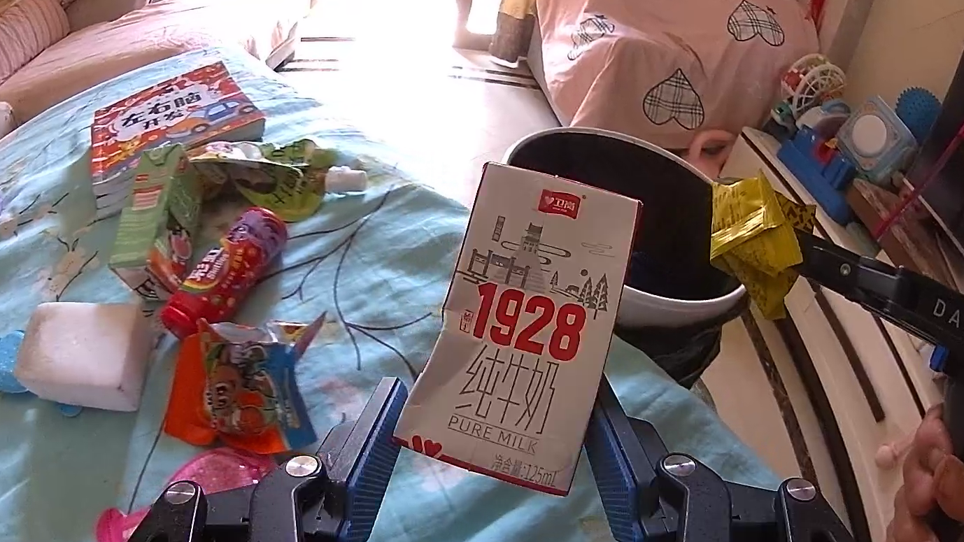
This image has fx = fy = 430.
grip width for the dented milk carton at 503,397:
4 cm
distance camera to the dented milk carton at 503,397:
10 cm
